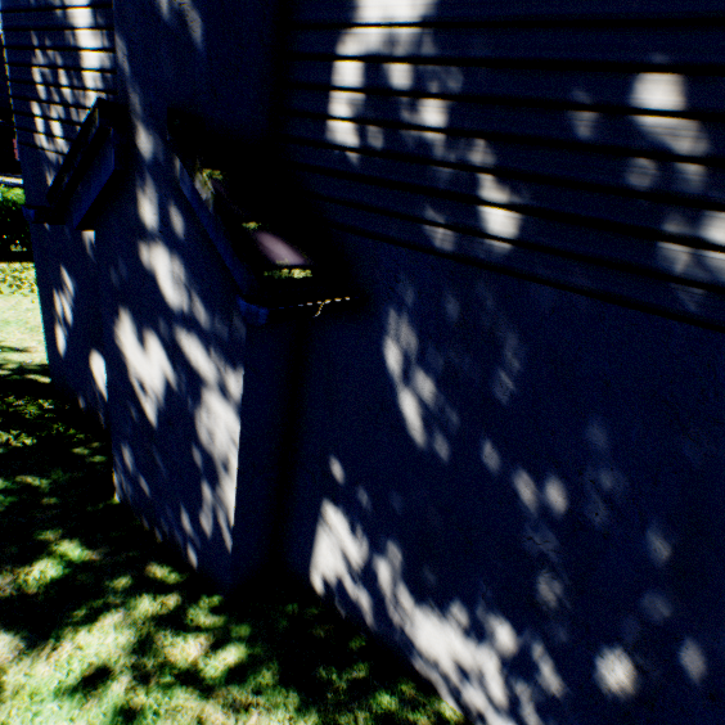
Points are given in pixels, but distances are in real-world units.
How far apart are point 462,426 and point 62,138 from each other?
5.50 meters

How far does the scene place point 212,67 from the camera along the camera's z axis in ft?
8.65

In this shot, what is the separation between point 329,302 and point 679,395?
78.1 inches

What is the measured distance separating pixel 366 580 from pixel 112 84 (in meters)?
5.26

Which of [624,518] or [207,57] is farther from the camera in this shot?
[207,57]

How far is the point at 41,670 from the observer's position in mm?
3158

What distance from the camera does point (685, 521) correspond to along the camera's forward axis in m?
2.11

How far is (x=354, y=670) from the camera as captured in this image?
3497 mm

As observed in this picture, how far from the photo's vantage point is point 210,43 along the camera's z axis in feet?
8.46

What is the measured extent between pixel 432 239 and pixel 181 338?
212cm

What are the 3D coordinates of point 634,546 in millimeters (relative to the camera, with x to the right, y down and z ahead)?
(1583, 1076, 2281)

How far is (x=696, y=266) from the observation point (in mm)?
1899

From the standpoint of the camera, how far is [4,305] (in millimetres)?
9635

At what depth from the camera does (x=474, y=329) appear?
2.58 meters

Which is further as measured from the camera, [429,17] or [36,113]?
[36,113]

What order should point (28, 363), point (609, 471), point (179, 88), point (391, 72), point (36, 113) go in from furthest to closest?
point (28, 363) → point (36, 113) → point (179, 88) → point (391, 72) → point (609, 471)

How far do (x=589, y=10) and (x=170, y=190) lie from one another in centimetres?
270

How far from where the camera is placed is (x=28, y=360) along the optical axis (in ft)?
24.5

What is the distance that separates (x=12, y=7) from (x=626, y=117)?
258 inches

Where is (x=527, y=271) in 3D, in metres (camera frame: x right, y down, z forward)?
(0.94, -0.51, 2.33)

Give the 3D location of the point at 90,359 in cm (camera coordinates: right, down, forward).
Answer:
(-373, -2, 582)

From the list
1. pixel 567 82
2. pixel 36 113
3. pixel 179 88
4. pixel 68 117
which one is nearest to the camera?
pixel 567 82

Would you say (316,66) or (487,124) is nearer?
(487,124)
